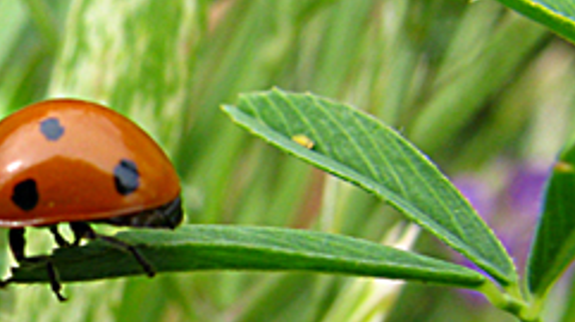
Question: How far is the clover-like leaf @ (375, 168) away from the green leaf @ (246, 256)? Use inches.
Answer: 0.2 in

